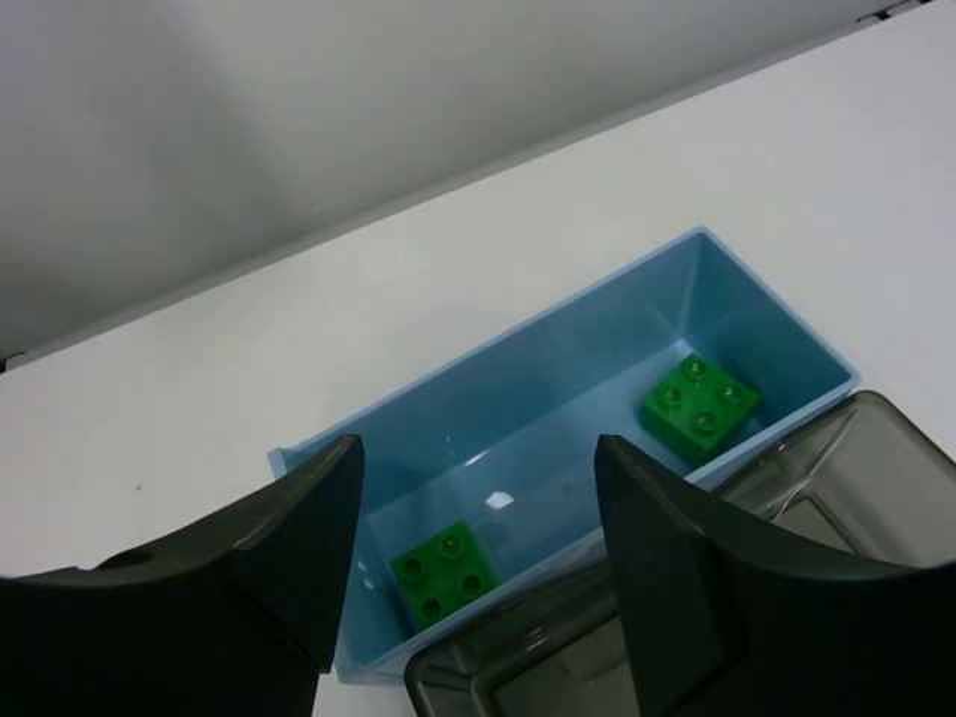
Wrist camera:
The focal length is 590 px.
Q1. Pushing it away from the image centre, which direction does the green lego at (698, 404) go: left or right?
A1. right

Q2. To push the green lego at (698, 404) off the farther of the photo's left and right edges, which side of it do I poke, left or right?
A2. right

